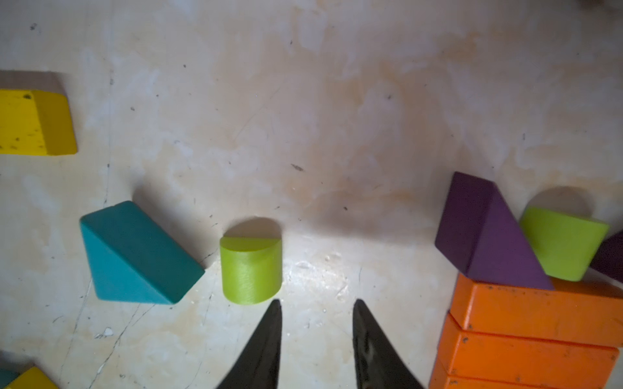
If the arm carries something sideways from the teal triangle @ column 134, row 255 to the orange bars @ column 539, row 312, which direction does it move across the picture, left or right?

right

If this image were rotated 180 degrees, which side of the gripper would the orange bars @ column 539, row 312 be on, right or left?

left

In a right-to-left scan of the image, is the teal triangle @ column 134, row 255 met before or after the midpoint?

after

